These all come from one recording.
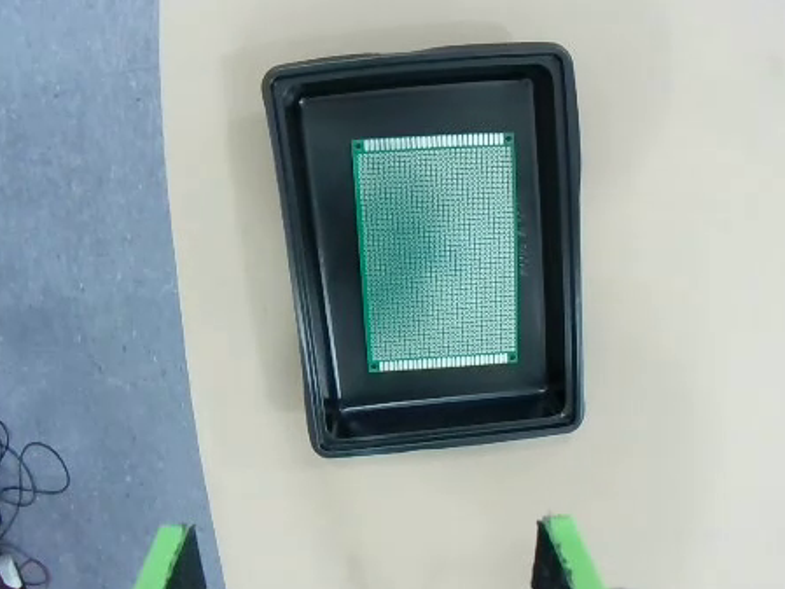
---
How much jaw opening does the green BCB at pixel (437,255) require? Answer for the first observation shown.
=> 8.0 cm
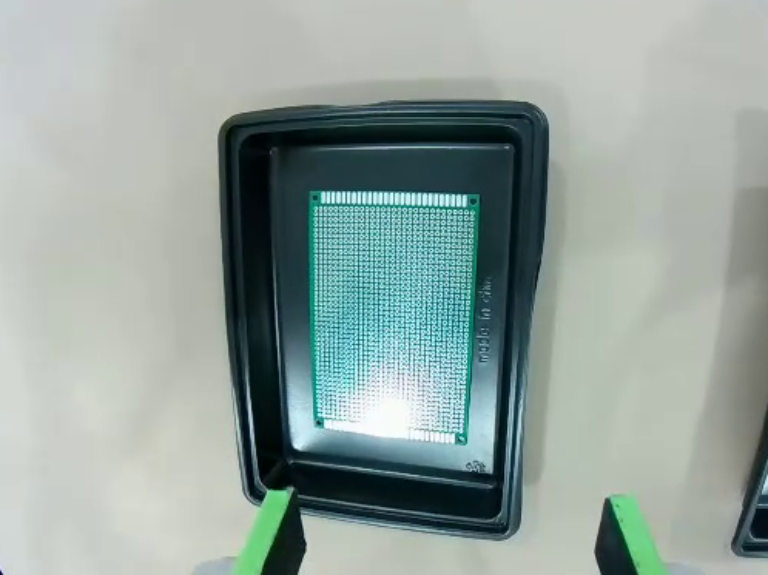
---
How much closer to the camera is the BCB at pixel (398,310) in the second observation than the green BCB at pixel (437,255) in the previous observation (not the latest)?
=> 5.6 cm
